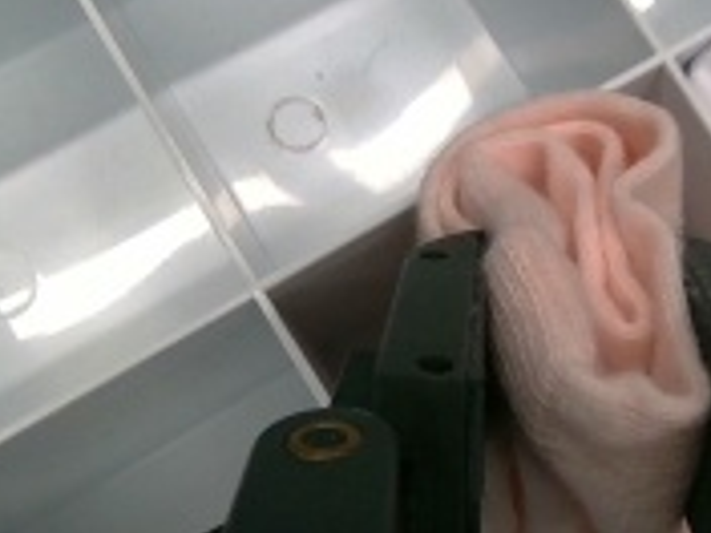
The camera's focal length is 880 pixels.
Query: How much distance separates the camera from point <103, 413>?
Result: 12.3 cm
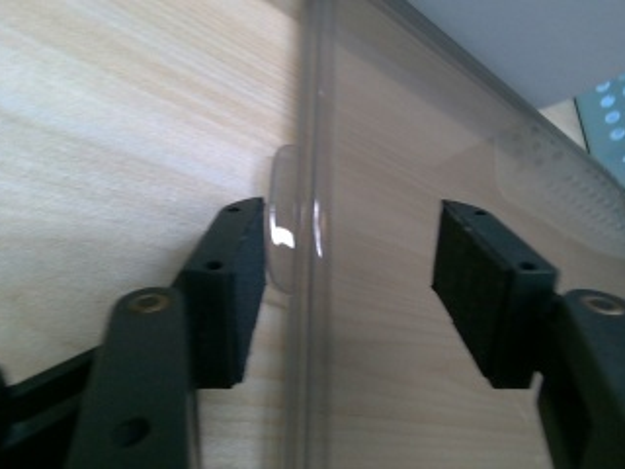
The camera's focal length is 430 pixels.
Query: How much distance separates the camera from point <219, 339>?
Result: 7.5 cm
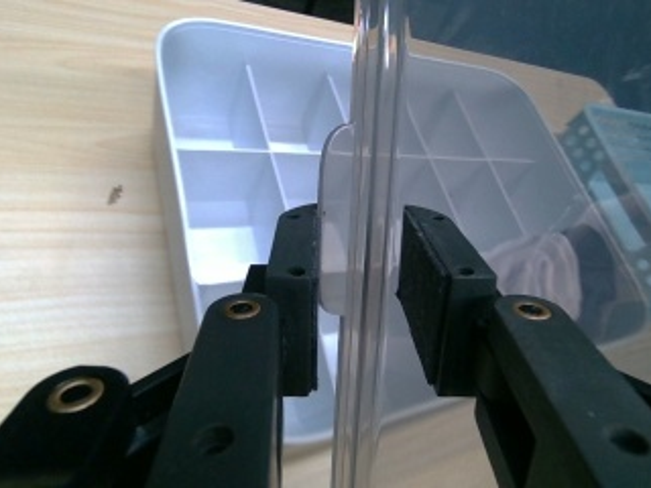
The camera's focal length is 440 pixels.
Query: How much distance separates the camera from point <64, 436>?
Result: 5.3 cm
